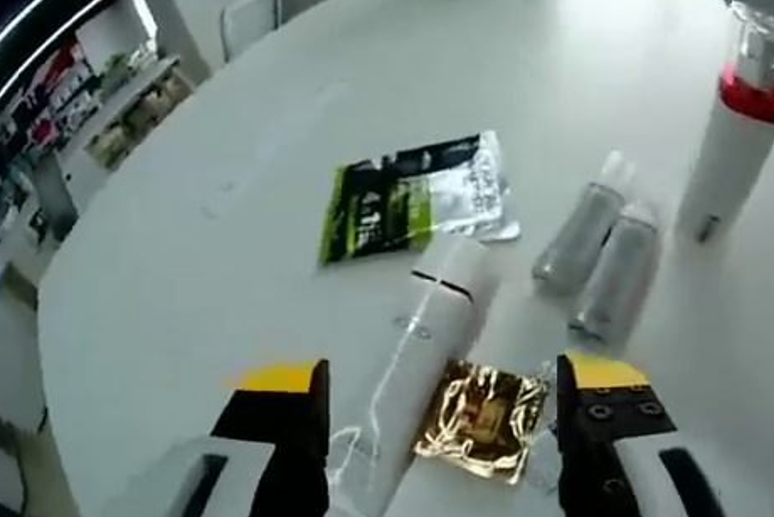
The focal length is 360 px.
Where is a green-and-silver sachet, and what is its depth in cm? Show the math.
Pixel: (421, 196)
Opposite edges: (326, 219), (503, 179)
Apparent size = sqrt((503 - 326)**2 + (219 - 179)**2) = 181 px
True size ~ 15.6 cm
Distance from the camera = focal length * true size / apparent size = 360 * 15.6 / 181 = 31.0 cm
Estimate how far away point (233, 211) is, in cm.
35.4
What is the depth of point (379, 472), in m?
0.159
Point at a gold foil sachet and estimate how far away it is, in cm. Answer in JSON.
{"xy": [488, 415], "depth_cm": 17.2}
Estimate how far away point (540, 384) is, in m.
0.177
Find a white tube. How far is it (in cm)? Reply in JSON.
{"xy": [421, 351], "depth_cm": 18.8}
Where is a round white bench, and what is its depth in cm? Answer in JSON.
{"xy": [194, 182], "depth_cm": 42.6}
